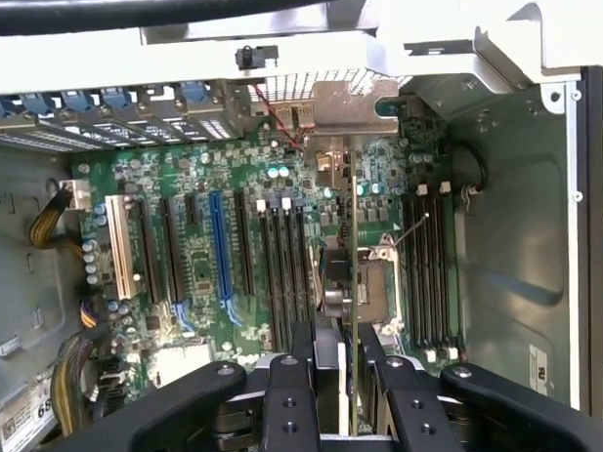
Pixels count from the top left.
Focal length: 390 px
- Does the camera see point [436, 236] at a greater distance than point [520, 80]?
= yes
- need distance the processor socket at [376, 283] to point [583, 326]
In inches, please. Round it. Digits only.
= 6
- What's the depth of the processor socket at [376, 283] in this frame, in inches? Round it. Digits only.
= 13
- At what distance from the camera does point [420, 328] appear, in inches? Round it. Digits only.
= 14
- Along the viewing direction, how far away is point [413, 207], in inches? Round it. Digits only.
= 13
